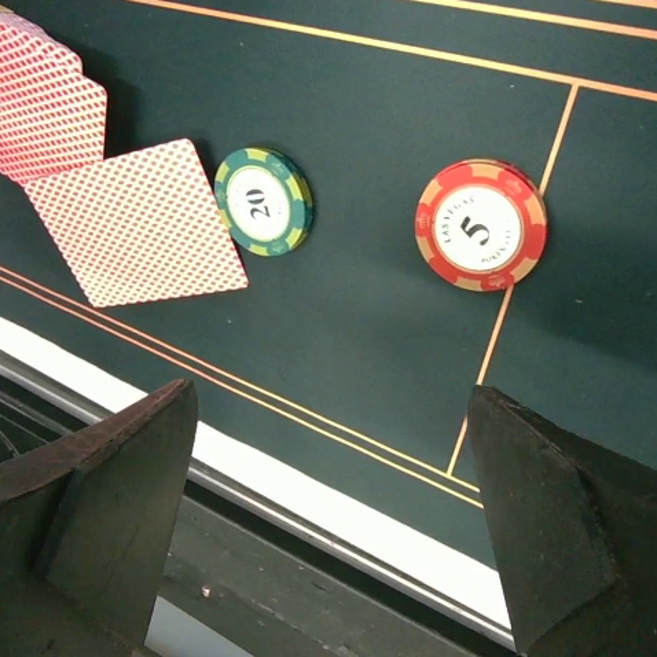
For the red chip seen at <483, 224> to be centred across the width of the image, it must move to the left.
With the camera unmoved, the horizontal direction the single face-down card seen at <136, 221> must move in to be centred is right.
